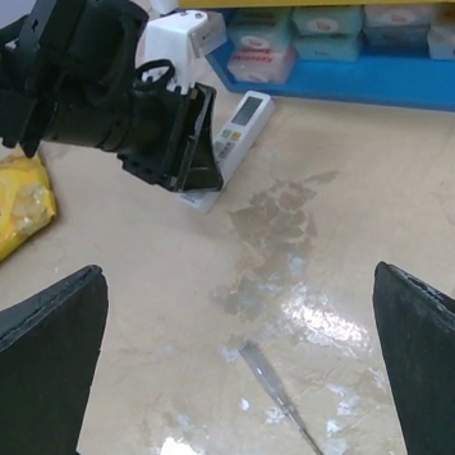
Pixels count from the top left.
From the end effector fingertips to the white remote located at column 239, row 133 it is 409 mm.
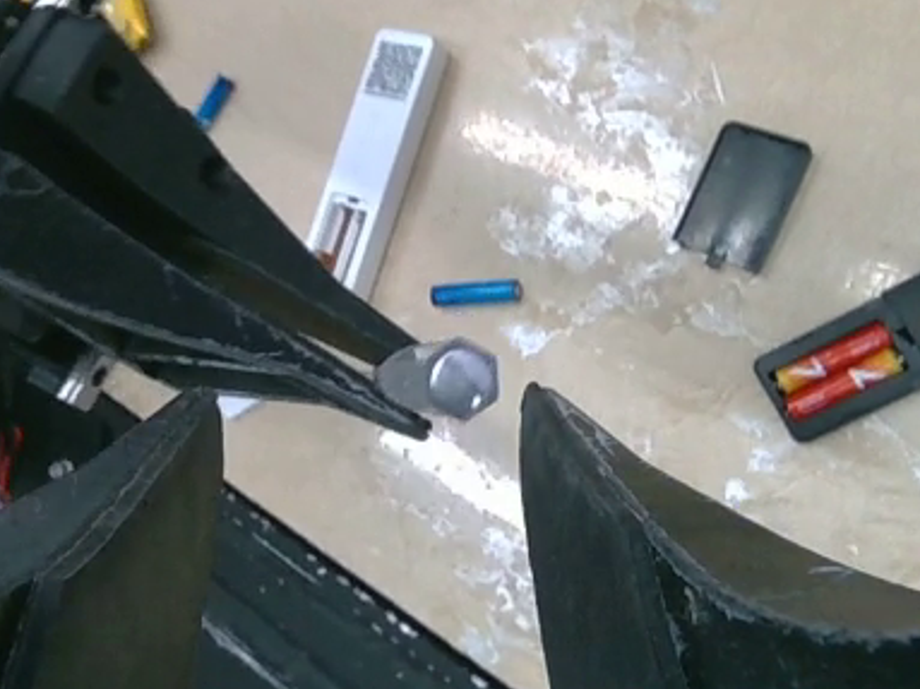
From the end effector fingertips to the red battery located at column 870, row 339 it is 280 mm.
